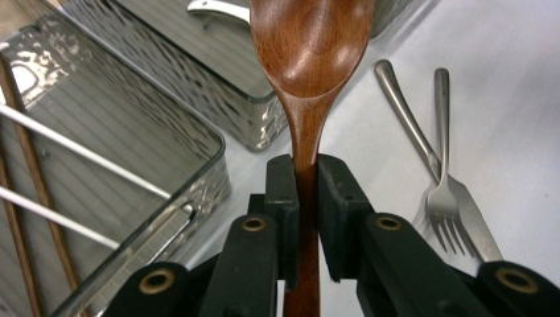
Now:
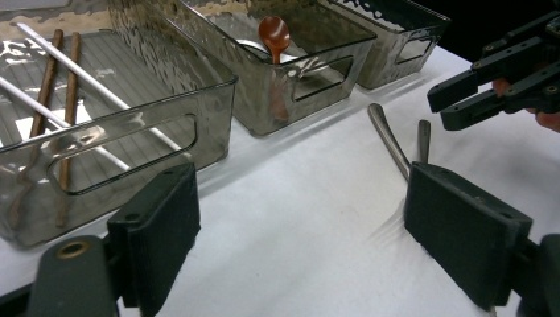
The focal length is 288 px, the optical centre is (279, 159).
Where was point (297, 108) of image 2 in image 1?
hidden
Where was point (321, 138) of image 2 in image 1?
[327, 130]
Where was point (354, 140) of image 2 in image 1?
[364, 123]
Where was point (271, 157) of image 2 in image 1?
hidden
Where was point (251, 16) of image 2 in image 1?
out of view
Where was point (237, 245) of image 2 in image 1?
hidden
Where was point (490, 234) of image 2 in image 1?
on the gripper
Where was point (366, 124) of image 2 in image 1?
[375, 95]
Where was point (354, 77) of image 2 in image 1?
hidden
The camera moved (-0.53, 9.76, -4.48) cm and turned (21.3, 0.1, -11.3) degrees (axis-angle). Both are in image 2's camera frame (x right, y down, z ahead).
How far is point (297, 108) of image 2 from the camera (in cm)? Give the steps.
In image 1: hidden, so can't triangulate
Depth by eye ≈ 27.8 cm
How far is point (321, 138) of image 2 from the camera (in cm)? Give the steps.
In image 1: (327, 130)
Lens distortion: small
With the camera's turn undone = (327, 130) rotated by (-21.3, -0.1, 11.3) degrees = (322, 249)
Shift in y = 249 - 138 = 111 px
Pixels from centre = 249 - 159 = 90 px
Depth = (focal length · move down - pixels from centre · move ahead) / shift = (288 · 9.76 - 90 · (-4.48)) / 111 = (2810.88 - (-403.2)) / 111 = 3214.08 / 111 = 29.0 cm
